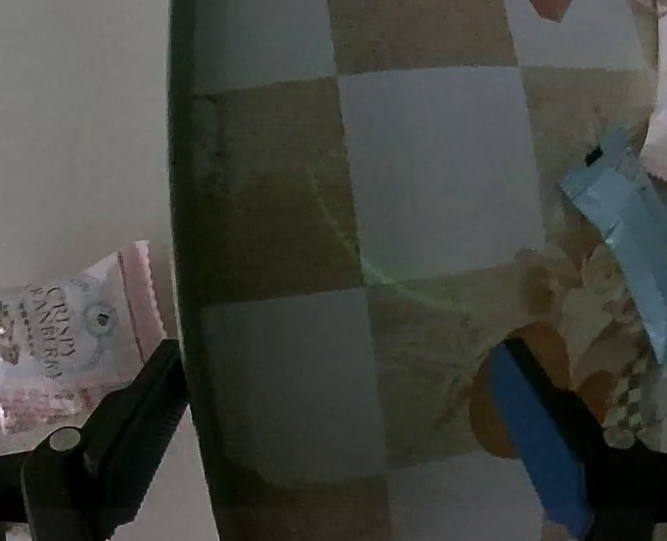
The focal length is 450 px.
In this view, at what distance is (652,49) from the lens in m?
0.142

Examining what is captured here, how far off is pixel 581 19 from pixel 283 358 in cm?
17.0

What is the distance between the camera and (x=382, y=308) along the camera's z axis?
0.145 m

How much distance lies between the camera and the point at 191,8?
0.125 metres

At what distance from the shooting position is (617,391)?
0.521ft

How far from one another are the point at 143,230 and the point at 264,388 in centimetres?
6.4

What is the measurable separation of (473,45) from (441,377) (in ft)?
0.379

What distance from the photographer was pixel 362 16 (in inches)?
5.28

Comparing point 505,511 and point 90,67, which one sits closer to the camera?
point 90,67

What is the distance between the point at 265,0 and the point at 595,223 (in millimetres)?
141

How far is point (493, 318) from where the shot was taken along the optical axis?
149 millimetres

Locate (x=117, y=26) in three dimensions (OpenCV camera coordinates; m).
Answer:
(-0.074, -0.080, 0.125)

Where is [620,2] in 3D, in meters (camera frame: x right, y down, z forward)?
(0.123, -0.110, 0.139)

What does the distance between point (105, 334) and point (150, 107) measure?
0.074m

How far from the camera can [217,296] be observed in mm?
142

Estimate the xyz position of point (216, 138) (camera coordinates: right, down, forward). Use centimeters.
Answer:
(-3.7, -4.1, 13.6)

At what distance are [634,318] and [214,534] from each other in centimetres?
18.6

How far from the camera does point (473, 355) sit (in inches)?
5.88

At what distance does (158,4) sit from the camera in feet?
0.414
